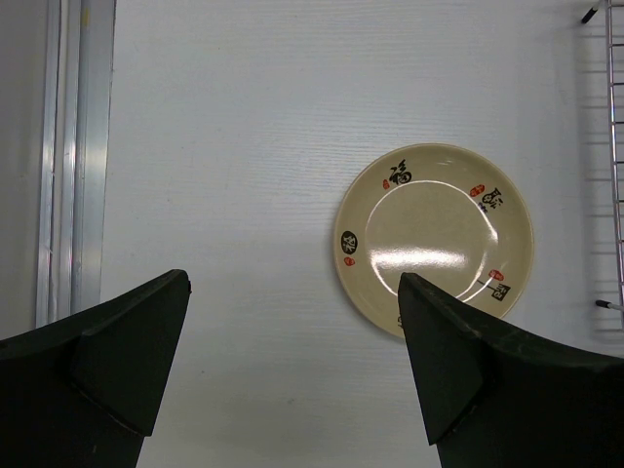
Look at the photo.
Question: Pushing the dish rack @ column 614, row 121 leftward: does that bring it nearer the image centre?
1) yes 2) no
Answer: 1) yes

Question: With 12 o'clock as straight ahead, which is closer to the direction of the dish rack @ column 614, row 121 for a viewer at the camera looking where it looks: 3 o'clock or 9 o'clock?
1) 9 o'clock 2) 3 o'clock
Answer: 2) 3 o'clock

